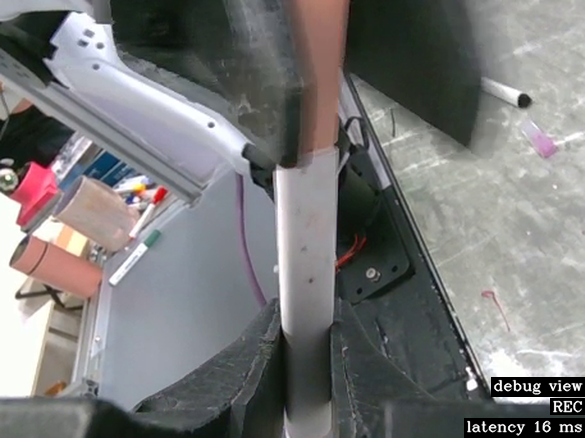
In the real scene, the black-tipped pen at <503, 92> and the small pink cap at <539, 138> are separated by 7 centimeters, point to point.
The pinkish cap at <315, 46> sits 8 centimeters from the camera.
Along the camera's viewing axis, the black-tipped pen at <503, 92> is 48 centimeters out.
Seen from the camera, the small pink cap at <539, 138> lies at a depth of 43 centimeters.
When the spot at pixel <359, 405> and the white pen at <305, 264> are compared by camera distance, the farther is the white pen at <305, 264>.
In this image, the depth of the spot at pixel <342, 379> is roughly 8 centimeters.
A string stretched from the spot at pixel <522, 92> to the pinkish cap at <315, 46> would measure 44 centimeters.
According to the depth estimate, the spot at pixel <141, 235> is 86 centimeters from the camera.
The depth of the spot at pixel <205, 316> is 63 centimeters.
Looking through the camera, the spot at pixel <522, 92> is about 46 centimeters away.
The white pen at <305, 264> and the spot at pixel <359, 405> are 4 centimeters apart.
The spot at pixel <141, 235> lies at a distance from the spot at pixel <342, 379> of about 82 centimeters.
